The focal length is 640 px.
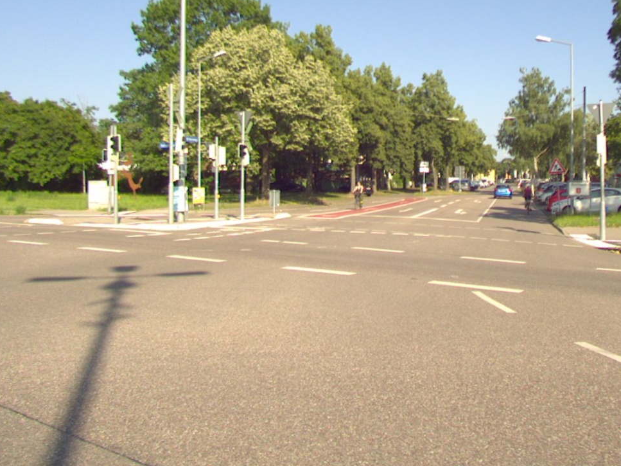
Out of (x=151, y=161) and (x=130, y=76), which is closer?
(x=151, y=161)

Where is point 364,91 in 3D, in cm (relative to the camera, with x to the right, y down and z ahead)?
(519, -1311, 6017)

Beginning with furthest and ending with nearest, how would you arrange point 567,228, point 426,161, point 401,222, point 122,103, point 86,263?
point 426,161
point 122,103
point 401,222
point 567,228
point 86,263

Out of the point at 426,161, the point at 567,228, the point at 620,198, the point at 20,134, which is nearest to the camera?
the point at 567,228

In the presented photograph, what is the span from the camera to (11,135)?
224 ft

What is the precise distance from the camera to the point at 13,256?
541 inches

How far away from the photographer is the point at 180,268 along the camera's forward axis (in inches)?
460

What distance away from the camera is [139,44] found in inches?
2493

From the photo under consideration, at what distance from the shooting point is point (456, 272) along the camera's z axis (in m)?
11.2

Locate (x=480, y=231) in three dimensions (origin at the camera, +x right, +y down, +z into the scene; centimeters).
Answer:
(610, -5, 2252)

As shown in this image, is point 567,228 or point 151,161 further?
point 151,161

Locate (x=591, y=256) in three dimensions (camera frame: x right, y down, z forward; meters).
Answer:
(6.43, 0.55, 14.24)

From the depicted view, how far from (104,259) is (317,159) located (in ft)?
143

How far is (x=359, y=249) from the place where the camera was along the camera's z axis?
1523 cm

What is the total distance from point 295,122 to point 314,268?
2970 cm

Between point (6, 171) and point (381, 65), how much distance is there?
41.0 meters

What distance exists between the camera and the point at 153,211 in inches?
1505

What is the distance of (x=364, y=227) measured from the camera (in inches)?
919

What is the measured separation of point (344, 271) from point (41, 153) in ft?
217

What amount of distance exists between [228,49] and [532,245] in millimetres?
28140

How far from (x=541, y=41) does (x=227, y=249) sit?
22.0 meters

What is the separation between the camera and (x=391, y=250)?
14.9 meters

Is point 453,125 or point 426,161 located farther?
point 426,161
